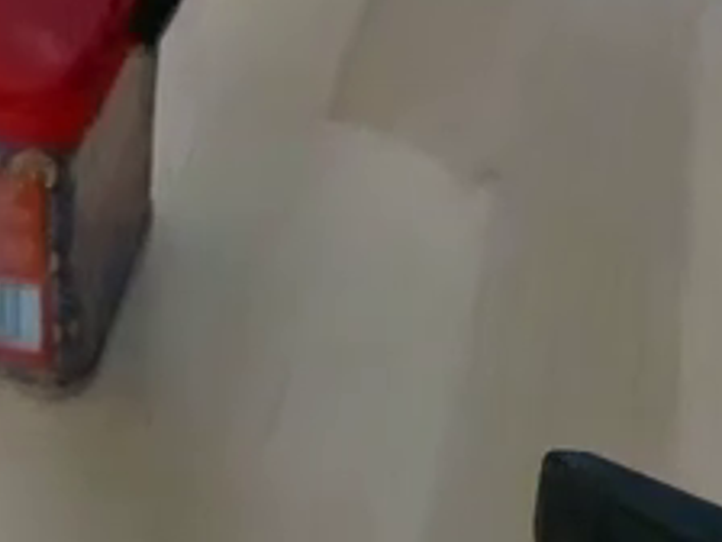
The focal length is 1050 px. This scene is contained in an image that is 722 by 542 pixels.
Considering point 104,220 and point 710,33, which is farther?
point 710,33

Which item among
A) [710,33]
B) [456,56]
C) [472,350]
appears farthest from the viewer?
[710,33]

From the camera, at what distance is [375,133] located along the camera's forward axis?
286 millimetres

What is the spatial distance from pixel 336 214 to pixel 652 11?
0.449 feet

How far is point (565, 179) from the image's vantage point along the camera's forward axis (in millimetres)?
289

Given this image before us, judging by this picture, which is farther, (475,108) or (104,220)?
(475,108)

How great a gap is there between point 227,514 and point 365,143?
115mm

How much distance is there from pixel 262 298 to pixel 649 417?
0.088 metres

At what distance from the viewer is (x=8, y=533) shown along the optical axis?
0.631 feet

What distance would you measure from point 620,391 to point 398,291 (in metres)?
0.053

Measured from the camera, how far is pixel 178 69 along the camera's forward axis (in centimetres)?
28.7

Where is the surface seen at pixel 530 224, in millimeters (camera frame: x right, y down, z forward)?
(40, -11, 276)

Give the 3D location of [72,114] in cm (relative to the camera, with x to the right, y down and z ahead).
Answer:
(-4.5, -2.5, 16.0)

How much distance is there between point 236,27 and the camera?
30.3cm

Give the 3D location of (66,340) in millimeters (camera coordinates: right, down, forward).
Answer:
(-58, 14, 202)

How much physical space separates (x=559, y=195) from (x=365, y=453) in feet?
0.318

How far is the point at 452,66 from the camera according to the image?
310 millimetres

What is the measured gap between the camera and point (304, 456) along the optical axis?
0.219 meters

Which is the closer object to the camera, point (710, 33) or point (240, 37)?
point (240, 37)

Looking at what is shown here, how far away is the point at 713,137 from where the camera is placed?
0.312 metres

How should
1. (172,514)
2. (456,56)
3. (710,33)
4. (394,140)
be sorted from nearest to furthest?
(172,514)
(394,140)
(456,56)
(710,33)

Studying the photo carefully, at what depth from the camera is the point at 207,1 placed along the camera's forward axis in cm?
30.8

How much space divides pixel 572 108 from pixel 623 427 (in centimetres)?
10.2
